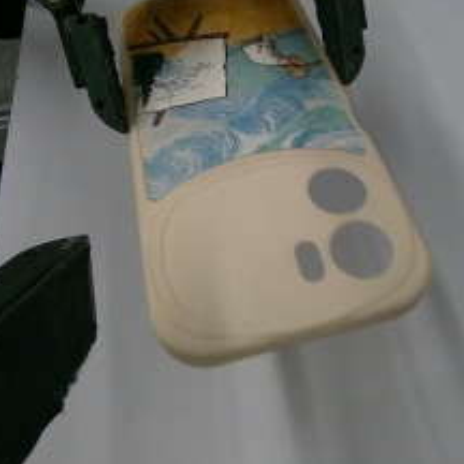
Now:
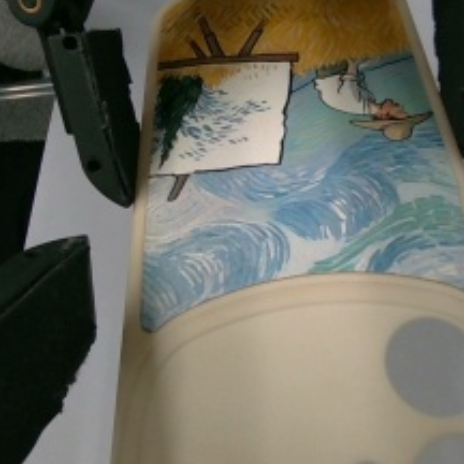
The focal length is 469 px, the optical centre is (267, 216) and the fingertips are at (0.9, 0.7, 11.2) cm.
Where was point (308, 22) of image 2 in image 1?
[232, 13]
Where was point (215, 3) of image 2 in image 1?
[163, 5]
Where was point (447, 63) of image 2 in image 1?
[326, 28]
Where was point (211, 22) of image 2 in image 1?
[162, 18]
